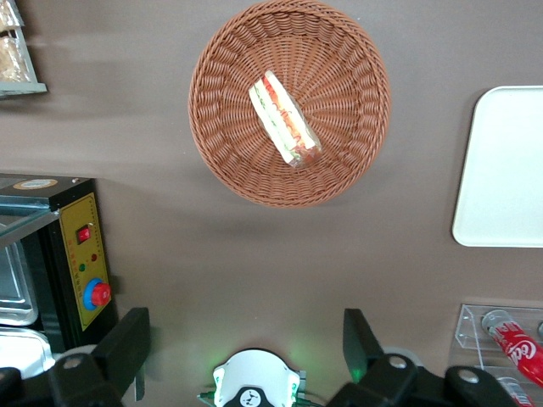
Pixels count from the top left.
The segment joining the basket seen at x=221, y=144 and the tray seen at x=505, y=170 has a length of 47.0 centimetres.
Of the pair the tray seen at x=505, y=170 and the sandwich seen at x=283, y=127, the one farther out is the tray.
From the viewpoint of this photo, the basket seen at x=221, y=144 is 53.5 centimetres away.
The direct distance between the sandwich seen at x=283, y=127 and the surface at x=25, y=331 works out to 55.8 centimetres.
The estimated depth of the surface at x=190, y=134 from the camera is 55.9 centimetres.
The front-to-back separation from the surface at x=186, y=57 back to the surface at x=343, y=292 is 12.4 centimetres.
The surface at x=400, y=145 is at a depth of 54.1 centimetres.
